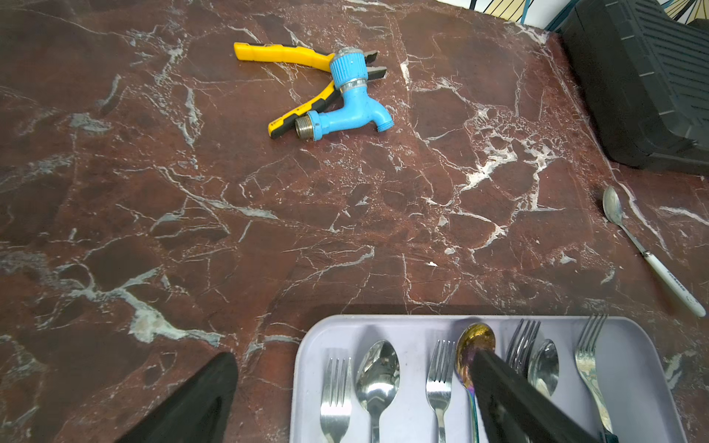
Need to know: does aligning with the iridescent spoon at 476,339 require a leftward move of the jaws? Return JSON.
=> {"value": false}
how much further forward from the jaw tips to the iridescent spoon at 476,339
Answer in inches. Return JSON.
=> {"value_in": 3.5}
